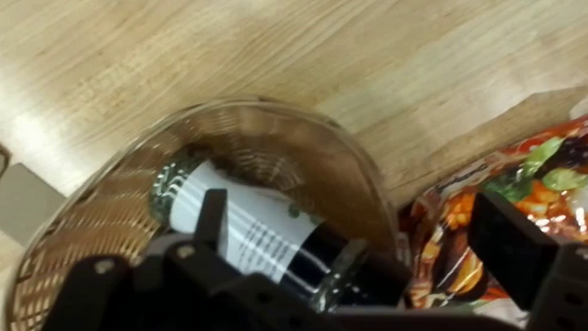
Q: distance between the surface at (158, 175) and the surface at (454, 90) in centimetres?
~16.8 cm

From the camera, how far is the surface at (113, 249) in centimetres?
~26.7 cm

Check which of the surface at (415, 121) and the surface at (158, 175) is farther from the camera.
the surface at (415, 121)

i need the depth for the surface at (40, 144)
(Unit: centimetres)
~25.8 cm

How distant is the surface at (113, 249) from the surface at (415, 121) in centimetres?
~19.5 cm

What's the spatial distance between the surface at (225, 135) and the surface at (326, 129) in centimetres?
~6.0 cm

